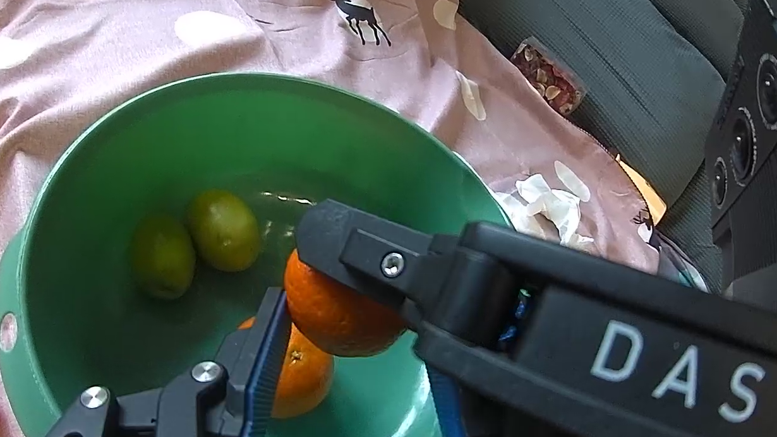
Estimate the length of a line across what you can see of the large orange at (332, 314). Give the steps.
Real size ≈ 3.4 cm
Edges: (283, 284), (386, 347)
Size in the image = sqrt((386 - 283)^2 + (347 - 284)^2) = 121 px
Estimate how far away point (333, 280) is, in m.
0.100
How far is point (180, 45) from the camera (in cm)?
28.1
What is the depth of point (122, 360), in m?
0.132
